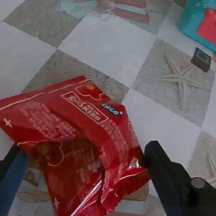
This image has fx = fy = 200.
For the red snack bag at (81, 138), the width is 2 in.
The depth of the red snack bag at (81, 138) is 4 in.
